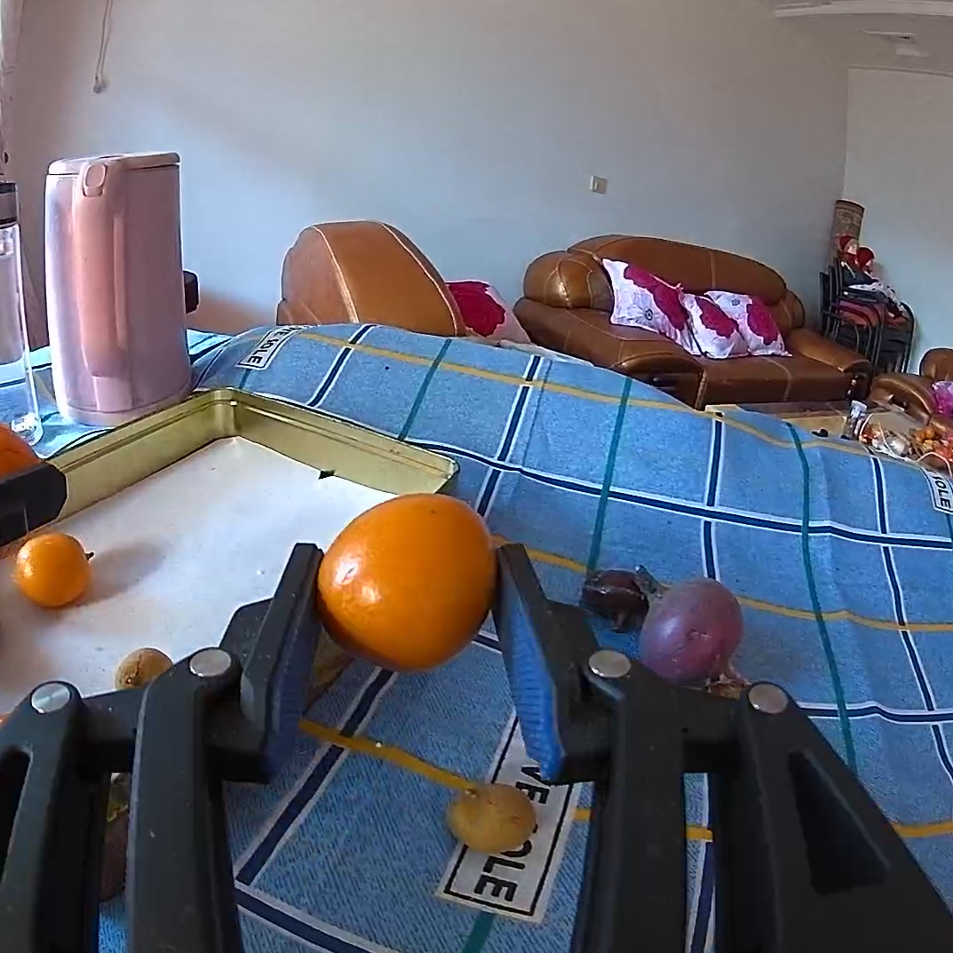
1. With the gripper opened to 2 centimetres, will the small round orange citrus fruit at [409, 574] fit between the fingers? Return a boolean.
false
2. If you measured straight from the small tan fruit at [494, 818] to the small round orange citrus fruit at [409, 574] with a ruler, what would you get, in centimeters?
It comes to 11.4 centimetres.
